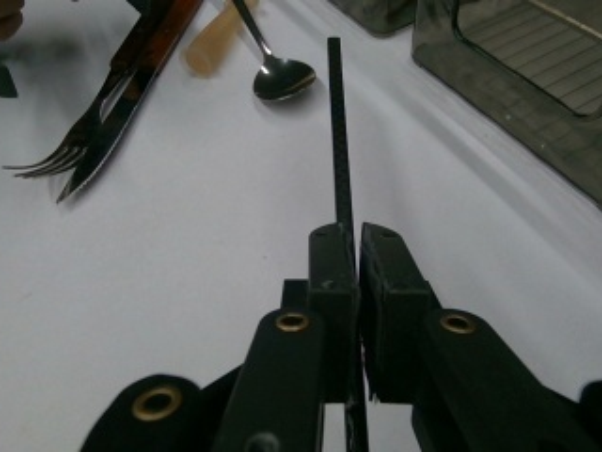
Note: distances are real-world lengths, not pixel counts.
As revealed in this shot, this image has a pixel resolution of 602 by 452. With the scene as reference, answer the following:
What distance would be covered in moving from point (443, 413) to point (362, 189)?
141 mm

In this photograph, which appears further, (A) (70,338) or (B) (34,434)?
(A) (70,338)

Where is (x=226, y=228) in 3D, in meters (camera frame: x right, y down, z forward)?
(-0.034, 0.001, 0.192)

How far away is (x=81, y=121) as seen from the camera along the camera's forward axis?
0.793ft

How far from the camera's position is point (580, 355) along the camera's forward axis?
0.463 feet

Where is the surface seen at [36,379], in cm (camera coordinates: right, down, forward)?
(-10.4, 6.0, 16.2)

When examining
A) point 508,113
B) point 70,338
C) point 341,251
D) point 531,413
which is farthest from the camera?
point 508,113

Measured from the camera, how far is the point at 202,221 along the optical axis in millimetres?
196

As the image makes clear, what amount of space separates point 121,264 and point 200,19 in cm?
20.0

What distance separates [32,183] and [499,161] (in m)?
0.243

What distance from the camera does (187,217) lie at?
0.198 m

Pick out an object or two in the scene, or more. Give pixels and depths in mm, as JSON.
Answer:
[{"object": "thin black chopstick", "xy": [339, 130], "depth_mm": 120}]

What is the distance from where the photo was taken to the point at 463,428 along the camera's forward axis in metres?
0.052

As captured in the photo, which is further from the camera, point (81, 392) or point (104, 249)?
point (104, 249)

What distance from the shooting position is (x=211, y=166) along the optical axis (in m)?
0.215

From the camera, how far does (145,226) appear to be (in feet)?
0.652

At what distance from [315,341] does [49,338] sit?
0.155 meters

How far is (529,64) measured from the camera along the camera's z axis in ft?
0.734
